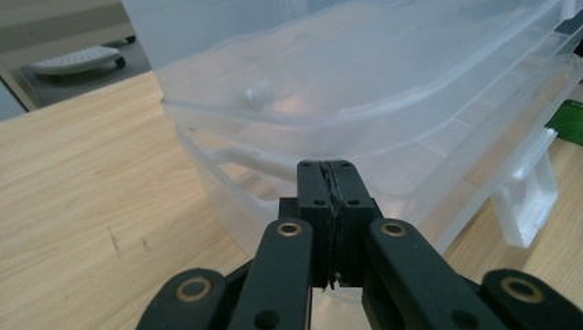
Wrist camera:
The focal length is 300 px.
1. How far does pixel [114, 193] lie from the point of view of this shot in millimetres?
Around 296 mm.
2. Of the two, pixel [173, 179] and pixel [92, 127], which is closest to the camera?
Pixel [173, 179].
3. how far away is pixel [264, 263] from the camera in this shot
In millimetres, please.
Around 61 mm.
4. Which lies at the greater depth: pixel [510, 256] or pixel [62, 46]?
Pixel [62, 46].
